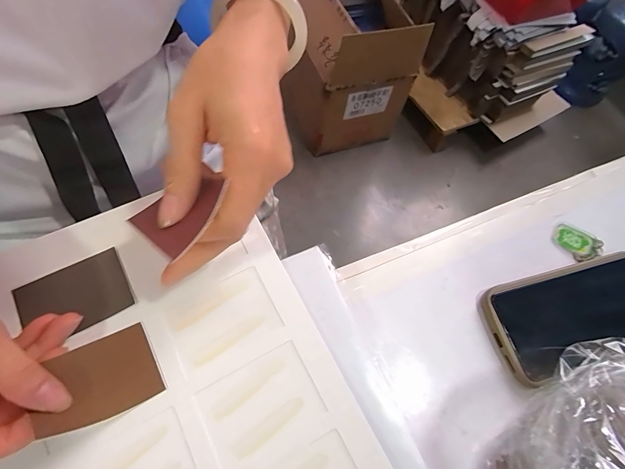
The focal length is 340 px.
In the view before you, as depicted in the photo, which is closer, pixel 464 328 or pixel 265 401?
pixel 265 401

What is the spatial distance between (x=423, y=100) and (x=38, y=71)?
142.1 cm

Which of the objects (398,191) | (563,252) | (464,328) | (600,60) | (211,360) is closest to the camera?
(211,360)

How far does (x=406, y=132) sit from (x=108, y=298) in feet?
4.549

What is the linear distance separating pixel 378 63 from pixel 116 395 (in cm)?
103.3

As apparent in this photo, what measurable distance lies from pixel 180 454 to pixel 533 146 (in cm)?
150.4

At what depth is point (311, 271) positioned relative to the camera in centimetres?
25.8

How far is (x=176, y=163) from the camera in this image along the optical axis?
18.5 cm

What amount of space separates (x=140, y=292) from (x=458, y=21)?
1.464 m

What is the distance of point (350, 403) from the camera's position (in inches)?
8.65

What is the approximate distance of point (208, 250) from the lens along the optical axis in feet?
0.638

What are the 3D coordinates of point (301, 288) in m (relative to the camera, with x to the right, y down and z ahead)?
(-0.008, 0.039, 0.249)

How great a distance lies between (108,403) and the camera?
0.670 ft

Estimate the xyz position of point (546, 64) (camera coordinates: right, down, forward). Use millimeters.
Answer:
(798, -580, 1168)

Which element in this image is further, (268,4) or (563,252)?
(563,252)

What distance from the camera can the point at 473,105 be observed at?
1324 millimetres

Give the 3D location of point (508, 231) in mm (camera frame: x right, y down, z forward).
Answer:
(196, -3, 341)

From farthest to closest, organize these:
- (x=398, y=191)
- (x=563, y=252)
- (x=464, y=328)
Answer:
(x=398, y=191) > (x=563, y=252) > (x=464, y=328)

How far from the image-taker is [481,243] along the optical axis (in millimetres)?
332

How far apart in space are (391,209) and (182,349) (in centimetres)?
109.2

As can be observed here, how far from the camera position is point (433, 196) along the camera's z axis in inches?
50.30

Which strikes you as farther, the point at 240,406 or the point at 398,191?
the point at 398,191

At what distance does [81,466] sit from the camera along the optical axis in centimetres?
19.6
